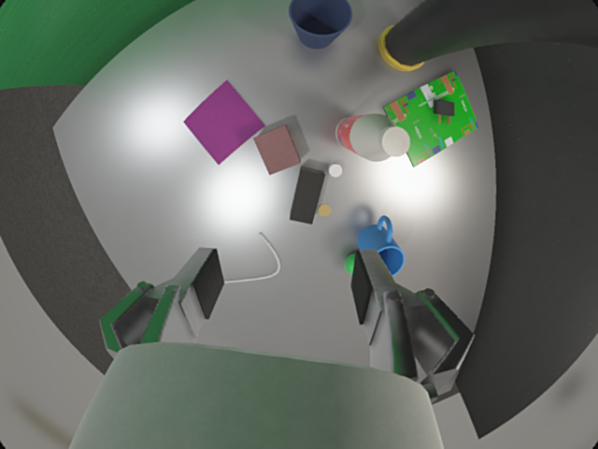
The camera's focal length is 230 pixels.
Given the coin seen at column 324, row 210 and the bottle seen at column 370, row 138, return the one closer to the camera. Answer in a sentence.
Of the coin seen at column 324, row 210 and the bottle seen at column 370, row 138, the lower depth value goes to the bottle.
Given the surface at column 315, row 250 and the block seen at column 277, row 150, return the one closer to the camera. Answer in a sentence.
Of the surface at column 315, row 250 and the block seen at column 277, row 150, the lower depth value goes to the block seen at column 277, row 150.
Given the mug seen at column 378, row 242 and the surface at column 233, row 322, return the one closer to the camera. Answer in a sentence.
Of the mug seen at column 378, row 242 and the surface at column 233, row 322, the lower depth value goes to the mug seen at column 378, row 242.
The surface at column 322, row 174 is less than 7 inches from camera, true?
no
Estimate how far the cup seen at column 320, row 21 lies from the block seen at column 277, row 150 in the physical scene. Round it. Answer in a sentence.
Going straight from the block seen at column 277, row 150 to the cup seen at column 320, row 21 covers 10 inches.
